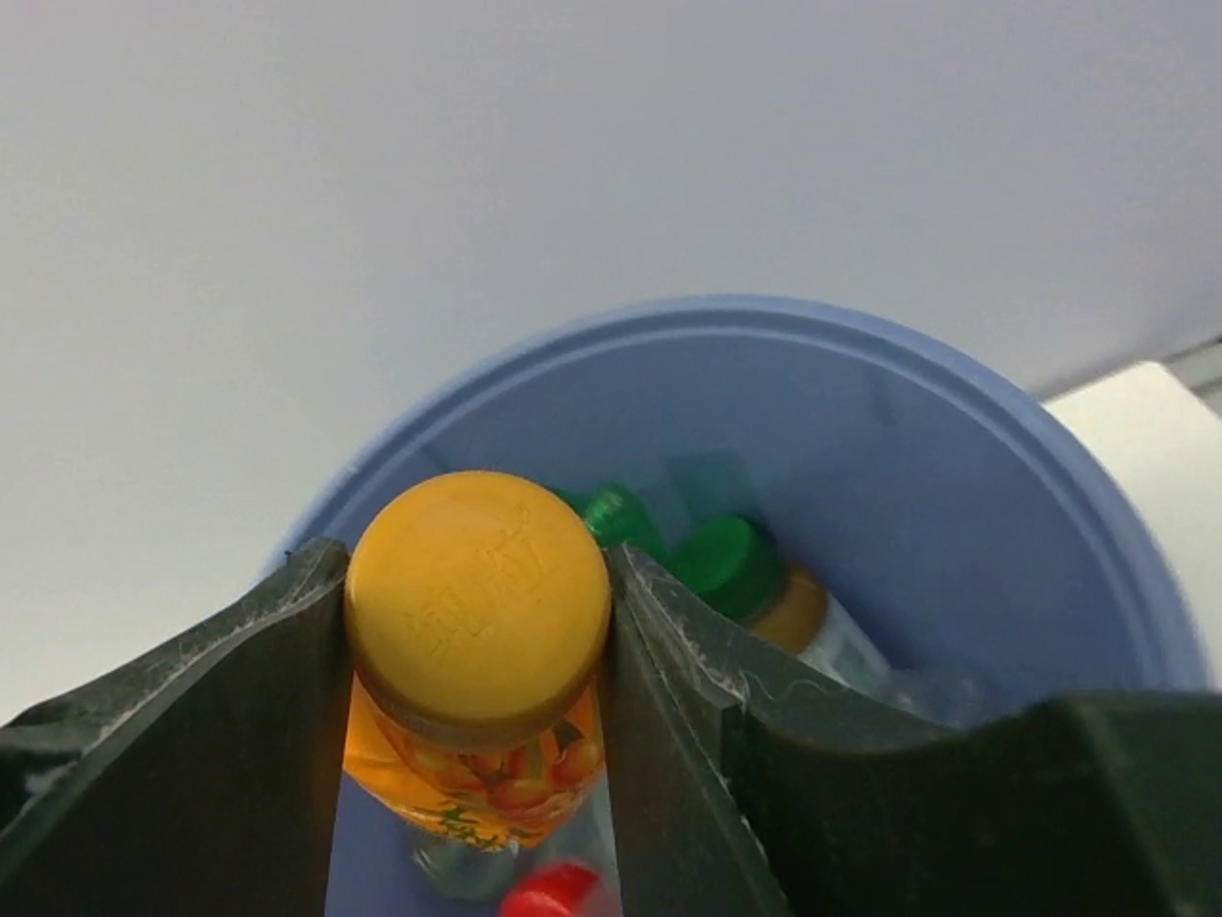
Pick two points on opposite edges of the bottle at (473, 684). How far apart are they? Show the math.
Real span ≈ 3.2 cm
Edges: (354, 684), (590, 684)
Span in pixels = 590 - 354 = 236 px
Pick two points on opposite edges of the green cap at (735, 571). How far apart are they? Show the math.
Real span ≈ 3.8 cm
Edges: (695, 531), (769, 605)
Span in pixels = √((769 - 695)² + (605 - 531)²) = 105 px
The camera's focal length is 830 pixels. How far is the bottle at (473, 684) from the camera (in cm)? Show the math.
Distance from the camera = focal length · real span / span in pixels = 830 · 3.2 / 236 = 11.3 cm
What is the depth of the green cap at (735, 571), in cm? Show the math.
Distance from the camera = focal length · real span / span in pixels = 830 · 3.8 / 105 = 30.0 cm
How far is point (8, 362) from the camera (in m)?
0.363
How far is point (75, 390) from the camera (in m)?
0.379
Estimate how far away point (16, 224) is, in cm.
31.9
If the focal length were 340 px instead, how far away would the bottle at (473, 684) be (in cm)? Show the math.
Distance from the camera = focal length · real span / span in pixels = 340 · 3.2 / 236 = 4.6 cm
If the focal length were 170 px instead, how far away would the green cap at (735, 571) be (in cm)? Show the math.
Distance from the camera = focal length · real span / span in pixels = 170 · 3.8 / 105 = 6.2 cm
